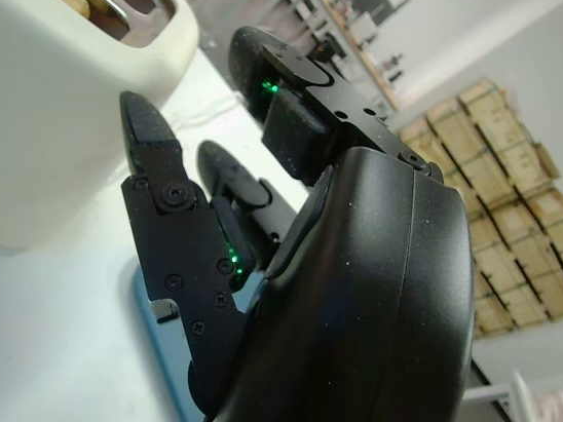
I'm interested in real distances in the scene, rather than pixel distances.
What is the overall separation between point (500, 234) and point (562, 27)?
1539 mm

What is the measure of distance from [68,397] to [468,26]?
3.157 metres

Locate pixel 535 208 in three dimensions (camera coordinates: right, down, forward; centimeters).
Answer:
(194.9, -1.3, 253.8)

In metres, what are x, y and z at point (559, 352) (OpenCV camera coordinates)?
(2.434, 1.245, 2.824)

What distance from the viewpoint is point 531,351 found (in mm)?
2941

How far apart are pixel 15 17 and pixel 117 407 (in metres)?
0.207

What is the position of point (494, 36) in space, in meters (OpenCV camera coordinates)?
(1.565, -1.286, 2.432)

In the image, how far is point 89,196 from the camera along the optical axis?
167mm

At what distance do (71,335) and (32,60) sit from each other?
161mm

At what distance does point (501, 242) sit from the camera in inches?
107.74

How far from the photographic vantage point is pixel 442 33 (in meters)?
2.571

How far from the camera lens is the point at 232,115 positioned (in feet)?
1.613

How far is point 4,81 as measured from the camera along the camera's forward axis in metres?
0.104

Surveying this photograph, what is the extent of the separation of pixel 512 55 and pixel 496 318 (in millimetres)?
2227

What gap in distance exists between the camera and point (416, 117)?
2.736 metres

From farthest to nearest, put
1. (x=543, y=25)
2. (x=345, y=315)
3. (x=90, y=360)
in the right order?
1. (x=543, y=25)
2. (x=90, y=360)
3. (x=345, y=315)

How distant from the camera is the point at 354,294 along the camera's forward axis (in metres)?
0.055

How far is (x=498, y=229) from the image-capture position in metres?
2.717

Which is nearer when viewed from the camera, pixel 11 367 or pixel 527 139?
pixel 11 367

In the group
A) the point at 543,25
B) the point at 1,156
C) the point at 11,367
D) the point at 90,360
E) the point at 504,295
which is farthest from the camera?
the point at 504,295

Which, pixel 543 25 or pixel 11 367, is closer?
pixel 11 367

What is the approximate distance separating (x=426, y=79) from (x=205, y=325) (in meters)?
3.109
